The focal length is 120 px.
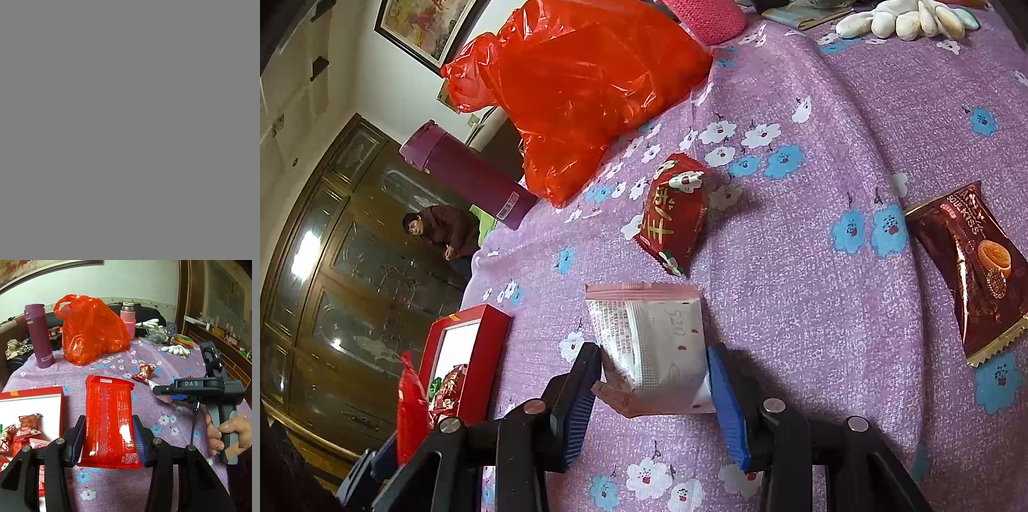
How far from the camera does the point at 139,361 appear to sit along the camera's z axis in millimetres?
390

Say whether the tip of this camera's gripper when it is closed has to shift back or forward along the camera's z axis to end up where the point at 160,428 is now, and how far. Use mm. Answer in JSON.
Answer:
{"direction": "forward", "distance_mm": 88}

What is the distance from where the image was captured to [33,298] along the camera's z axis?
0.992 m

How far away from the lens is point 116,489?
0.124 metres

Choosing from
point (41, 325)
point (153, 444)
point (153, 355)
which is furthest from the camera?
point (153, 355)

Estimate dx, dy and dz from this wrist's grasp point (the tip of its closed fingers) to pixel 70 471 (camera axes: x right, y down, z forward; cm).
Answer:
(-5.9, 9.4, 0.3)

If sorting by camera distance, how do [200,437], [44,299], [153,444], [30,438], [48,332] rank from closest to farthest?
[153,444] → [30,438] → [200,437] → [48,332] → [44,299]

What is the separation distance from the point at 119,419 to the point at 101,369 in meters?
0.245

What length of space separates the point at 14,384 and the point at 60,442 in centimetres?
33.7

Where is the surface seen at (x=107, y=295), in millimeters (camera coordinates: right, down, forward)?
(-210, -1283, 1321)

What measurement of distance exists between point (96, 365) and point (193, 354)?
0.459m

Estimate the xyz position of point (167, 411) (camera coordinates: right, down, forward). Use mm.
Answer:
(92, 57, 250)

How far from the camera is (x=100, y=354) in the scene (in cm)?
40.2

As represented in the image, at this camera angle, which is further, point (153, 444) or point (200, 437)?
point (200, 437)

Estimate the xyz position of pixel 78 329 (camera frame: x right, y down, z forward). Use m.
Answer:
(-0.147, -0.185, 0.330)

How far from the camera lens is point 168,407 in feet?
0.853

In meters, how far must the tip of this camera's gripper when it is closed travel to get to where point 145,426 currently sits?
0.114

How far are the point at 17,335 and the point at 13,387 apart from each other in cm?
136.7

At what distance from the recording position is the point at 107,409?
113 mm

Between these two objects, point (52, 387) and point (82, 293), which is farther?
point (82, 293)

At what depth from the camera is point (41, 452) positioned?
58 millimetres

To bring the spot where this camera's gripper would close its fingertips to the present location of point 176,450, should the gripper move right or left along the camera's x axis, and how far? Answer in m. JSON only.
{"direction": "right", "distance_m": 0.058}

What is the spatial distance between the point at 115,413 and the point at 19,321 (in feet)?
5.789

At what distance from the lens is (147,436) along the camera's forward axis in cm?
8.5

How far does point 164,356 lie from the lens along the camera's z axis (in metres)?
0.450

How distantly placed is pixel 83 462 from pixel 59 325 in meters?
1.618

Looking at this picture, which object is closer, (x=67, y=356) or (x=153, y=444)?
(x=153, y=444)
